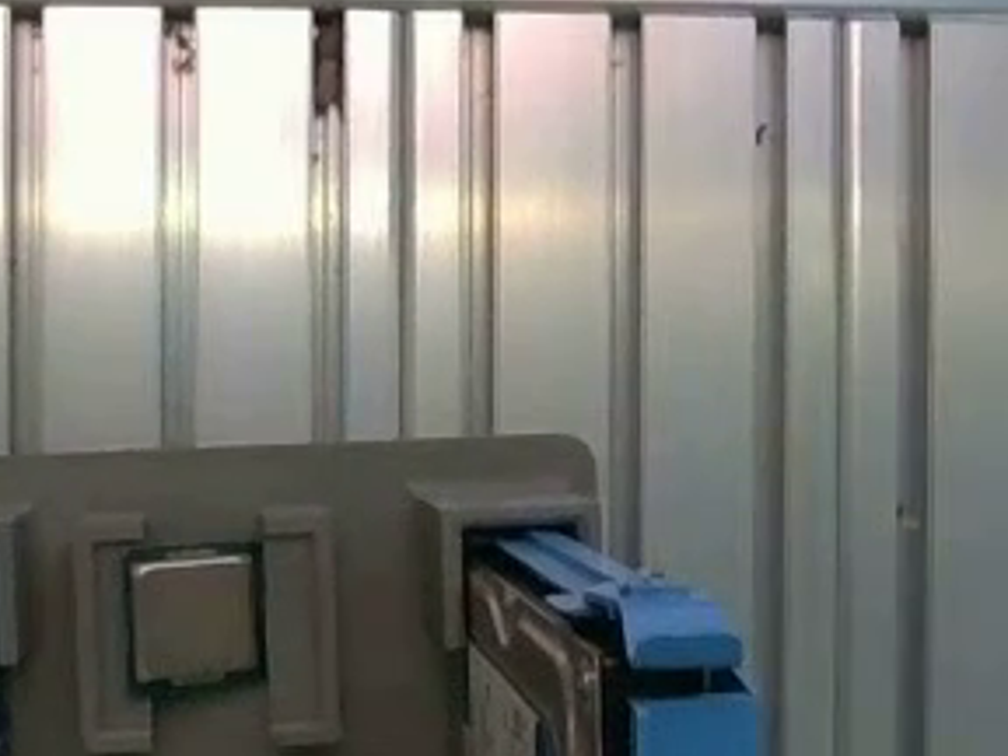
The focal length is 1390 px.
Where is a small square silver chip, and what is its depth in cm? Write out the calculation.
Position in the image: (194, 621)
Edge pixels: (190, 552), (197, 688)
Size in the image = sqrt((197 - 190)^2 + (688 - 552)^2) = 136 px
Real size ≈ 3.5 cm
Depth = focal length * real size / size in the image = 1390 * 3.5 / 136 = 35.8 cm
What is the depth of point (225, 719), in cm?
35.9
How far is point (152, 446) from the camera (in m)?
0.365
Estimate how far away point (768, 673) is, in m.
0.375
